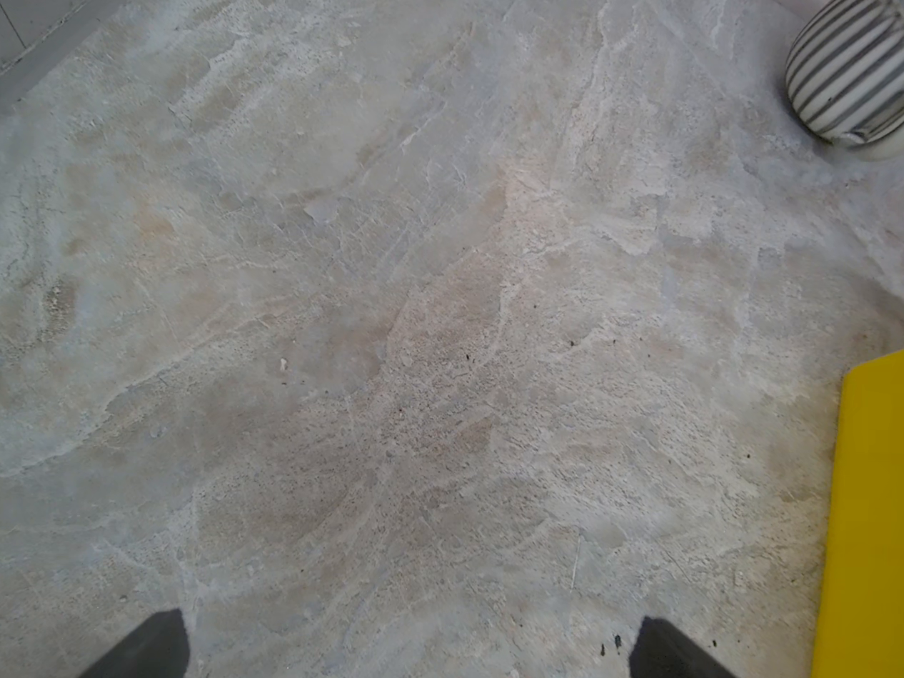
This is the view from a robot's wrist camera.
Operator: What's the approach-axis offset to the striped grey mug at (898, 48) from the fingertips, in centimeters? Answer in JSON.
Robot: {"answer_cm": 26.0}
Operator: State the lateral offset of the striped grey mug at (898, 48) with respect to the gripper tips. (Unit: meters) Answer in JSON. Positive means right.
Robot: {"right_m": 0.286}
